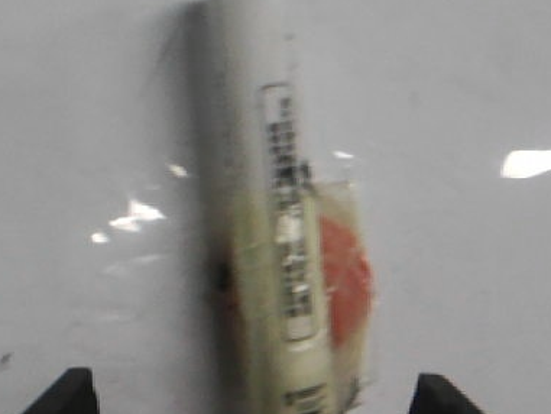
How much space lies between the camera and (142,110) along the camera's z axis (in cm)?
13.6

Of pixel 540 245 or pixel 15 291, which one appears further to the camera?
pixel 540 245

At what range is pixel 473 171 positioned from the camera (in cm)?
15.8

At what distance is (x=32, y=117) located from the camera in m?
0.129

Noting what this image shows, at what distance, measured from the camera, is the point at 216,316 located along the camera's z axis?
14.3 centimetres

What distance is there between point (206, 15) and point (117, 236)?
0.046 metres

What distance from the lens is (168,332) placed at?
0.459 feet

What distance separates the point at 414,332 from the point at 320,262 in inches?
1.36

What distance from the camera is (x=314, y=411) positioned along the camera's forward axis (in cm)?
13.0

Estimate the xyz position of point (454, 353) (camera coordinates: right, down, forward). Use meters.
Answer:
(0.040, 0.033, 0.160)

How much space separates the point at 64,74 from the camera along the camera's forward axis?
0.428ft

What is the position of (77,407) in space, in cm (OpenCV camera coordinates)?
(-2.7, 2.7, 9.6)

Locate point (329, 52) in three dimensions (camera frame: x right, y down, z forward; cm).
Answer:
(1.1, -3.1, 14.6)

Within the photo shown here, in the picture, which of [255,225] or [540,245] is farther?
[540,245]

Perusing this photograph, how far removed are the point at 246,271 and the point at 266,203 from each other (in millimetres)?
13

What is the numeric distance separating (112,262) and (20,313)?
19 millimetres

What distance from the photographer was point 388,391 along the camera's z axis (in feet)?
0.511

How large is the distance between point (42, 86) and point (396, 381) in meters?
0.095

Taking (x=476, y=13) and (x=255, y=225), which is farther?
(x=476, y=13)

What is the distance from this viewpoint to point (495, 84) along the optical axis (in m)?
0.158

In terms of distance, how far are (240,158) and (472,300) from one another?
0.213ft
